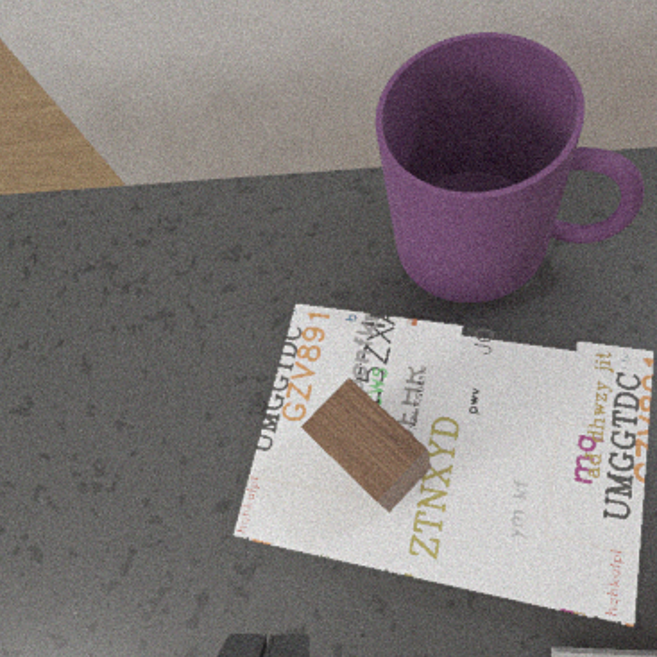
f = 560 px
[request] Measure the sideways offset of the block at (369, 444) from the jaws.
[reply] Roughly 2.2 centimeters to the right.
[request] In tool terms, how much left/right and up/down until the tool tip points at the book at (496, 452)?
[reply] Move 8.3 centimeters to the right and 0.7 centimeters up.
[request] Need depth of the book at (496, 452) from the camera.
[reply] Looks like 27.4 centimeters.
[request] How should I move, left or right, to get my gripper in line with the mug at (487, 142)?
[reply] Confirmed: right.
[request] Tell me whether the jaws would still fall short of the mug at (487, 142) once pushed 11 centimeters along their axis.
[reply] yes
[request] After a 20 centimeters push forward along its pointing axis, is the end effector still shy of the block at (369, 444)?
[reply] no
